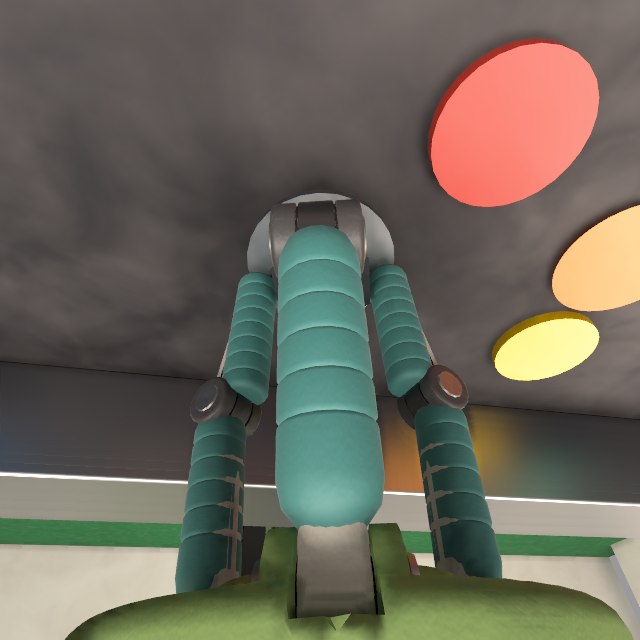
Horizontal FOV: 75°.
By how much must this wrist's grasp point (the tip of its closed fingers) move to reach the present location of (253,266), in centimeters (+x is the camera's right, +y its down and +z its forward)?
(-2.4, -0.4, 1.4)

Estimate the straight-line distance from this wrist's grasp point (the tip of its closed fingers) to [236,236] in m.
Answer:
0.051

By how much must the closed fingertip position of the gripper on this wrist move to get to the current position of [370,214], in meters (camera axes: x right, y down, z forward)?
(0.016, -0.020, 0.003)

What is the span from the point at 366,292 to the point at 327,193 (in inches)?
1.35

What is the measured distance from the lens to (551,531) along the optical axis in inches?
10.59

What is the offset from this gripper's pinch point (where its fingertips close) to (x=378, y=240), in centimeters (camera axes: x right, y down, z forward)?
(2.0, -1.2, 0.9)

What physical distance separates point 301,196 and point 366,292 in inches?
1.47

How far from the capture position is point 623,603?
3.676m

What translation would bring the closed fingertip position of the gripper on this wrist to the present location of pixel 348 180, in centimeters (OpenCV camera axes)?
(1.0, -3.6, 1.7)

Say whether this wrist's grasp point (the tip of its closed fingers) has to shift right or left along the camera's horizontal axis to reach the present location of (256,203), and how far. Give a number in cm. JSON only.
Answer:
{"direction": "left", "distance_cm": 2.4}

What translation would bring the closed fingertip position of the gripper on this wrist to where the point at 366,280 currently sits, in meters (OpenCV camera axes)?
(0.015, 0.002, 0.003)

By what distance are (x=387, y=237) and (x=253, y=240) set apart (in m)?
0.046

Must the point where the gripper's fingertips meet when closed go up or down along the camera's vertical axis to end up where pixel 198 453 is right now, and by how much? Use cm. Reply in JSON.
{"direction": "down", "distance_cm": 4.8}

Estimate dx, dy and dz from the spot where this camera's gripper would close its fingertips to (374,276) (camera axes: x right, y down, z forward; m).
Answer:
(0.018, 0.000, 0.011)

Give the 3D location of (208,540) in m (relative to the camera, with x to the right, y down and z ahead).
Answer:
(-0.024, 0.047, 0.088)

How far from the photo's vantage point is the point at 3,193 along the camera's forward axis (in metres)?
0.149

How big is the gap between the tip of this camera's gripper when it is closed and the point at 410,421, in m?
0.052

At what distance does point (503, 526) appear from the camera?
0.258 metres

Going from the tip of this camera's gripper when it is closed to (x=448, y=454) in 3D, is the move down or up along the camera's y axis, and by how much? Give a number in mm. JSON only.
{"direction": "down", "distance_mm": 47}

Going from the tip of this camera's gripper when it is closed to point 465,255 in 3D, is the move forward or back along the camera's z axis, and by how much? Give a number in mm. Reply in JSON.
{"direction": "forward", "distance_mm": 44}
